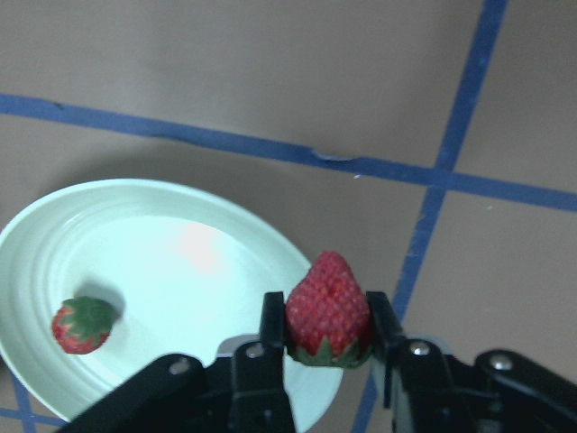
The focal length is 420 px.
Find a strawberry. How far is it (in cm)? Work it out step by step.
Location: (329, 327)
Endpoints: (328, 252), (328, 365)
Size in pixels = 365 − 252 = 113 px
Actual size ≈ 3.9 cm
Depth = focal length × actual size / size in pixels = 420 × 3.9 / 113 = 14.5 cm
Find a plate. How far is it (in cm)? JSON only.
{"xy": [181, 259], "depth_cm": 22.6}
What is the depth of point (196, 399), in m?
0.102
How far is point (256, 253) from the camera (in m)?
0.216
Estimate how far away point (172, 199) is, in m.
0.198
